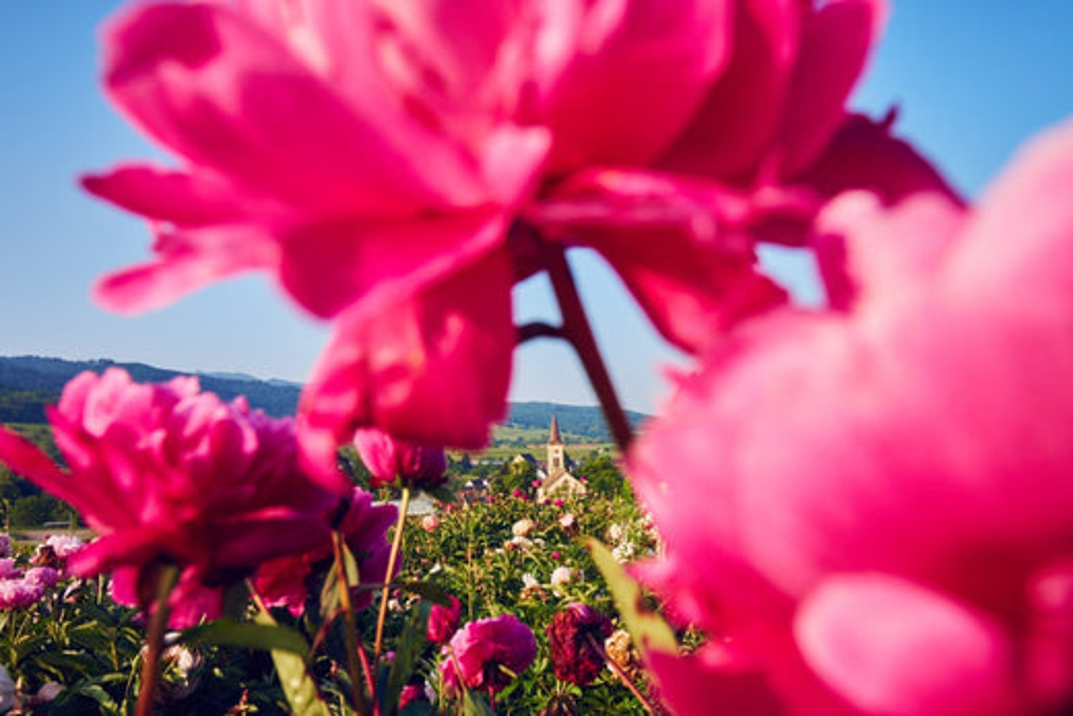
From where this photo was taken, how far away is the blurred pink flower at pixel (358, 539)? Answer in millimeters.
I'd say 493 mm.
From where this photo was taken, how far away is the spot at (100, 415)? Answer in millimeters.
I'd say 465 mm.
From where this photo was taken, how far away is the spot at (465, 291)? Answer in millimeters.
I'd say 443 mm.
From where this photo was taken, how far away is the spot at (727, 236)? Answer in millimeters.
I'd say 438 mm.
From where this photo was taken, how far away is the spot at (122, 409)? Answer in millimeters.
I'd say 466 mm.
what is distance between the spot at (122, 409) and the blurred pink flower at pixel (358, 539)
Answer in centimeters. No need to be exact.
11 cm
